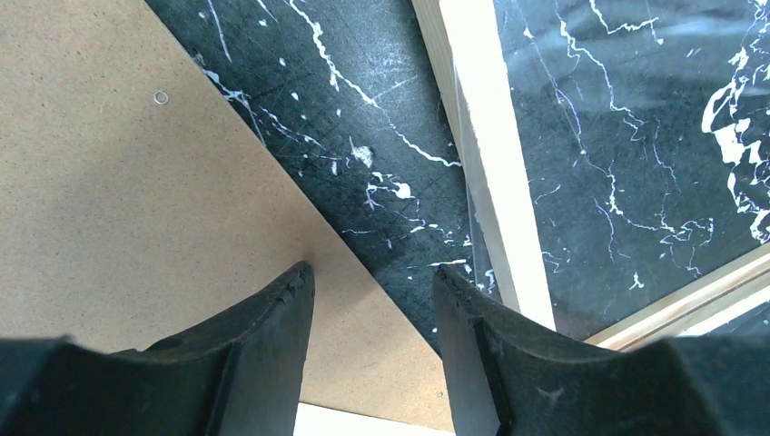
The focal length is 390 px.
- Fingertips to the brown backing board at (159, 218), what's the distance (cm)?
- I estimate 7.4 centimeters.
